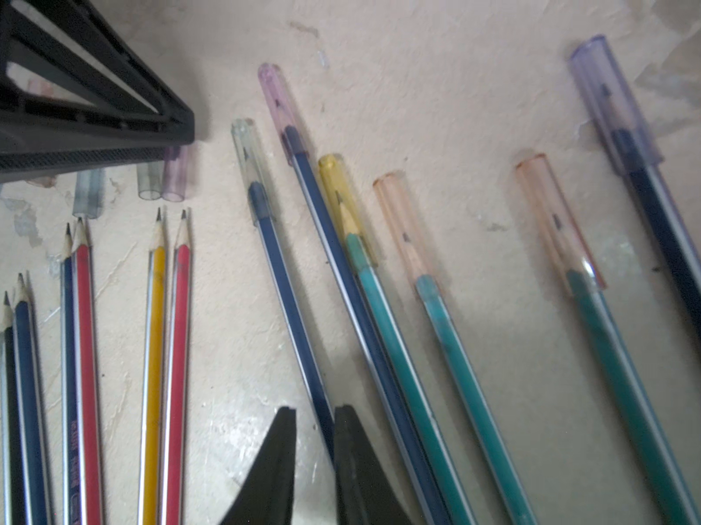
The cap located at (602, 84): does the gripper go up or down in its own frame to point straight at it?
Up
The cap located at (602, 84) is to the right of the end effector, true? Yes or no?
Yes
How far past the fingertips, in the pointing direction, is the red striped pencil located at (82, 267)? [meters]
0.064 m
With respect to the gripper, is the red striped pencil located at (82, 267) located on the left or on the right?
Left
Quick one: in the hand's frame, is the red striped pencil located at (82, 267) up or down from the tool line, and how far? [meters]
Up 0.021 m
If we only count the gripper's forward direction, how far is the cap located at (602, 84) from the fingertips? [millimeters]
57 mm
